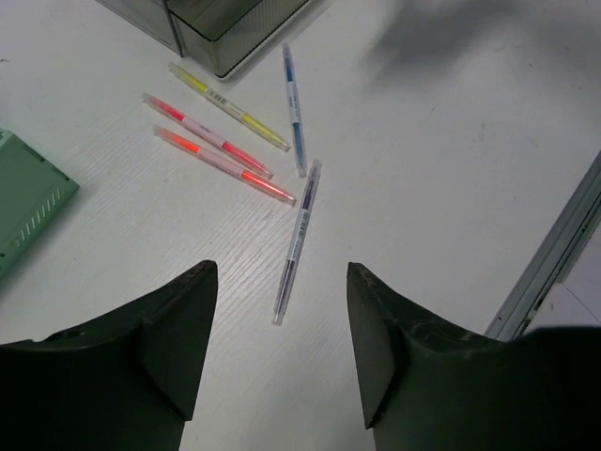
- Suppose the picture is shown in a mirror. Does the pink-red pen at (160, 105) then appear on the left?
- no
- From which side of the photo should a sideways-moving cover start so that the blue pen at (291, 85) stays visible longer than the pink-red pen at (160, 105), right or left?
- left
